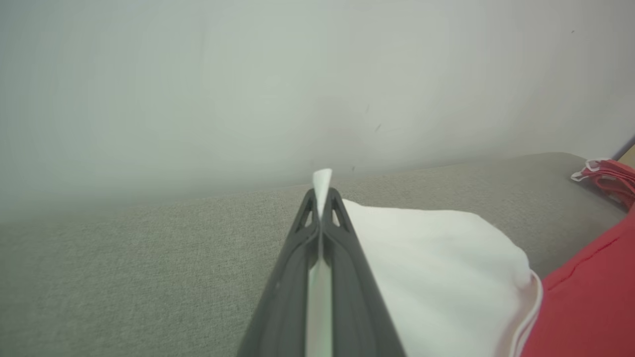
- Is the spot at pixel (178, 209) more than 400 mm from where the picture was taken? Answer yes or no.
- No
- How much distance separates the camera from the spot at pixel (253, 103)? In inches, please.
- 13 in
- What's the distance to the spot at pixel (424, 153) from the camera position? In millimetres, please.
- 517 mm
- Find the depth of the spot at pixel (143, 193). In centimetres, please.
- 37 cm
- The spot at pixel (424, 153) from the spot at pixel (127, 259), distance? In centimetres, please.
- 52 cm
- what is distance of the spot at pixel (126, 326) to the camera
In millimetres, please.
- 155 mm
